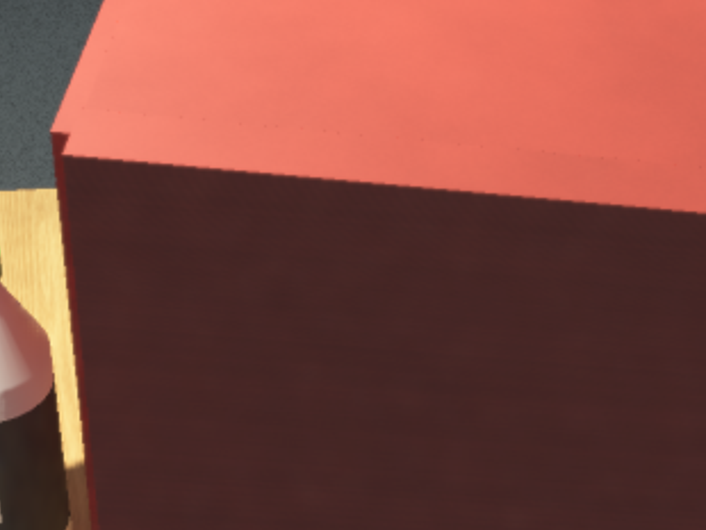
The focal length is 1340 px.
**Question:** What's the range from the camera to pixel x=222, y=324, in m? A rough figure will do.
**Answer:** 0.24 m

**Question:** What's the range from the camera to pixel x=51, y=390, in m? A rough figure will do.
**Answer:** 0.72 m

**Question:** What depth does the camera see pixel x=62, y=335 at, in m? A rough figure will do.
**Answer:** 0.94 m

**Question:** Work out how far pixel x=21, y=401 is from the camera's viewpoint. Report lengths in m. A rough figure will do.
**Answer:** 0.70 m

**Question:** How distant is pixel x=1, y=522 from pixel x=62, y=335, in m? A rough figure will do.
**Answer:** 0.22 m

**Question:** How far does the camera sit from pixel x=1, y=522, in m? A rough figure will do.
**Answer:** 0.74 m

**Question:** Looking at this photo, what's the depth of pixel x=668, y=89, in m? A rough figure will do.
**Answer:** 0.26 m

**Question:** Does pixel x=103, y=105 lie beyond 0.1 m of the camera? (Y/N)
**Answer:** Y

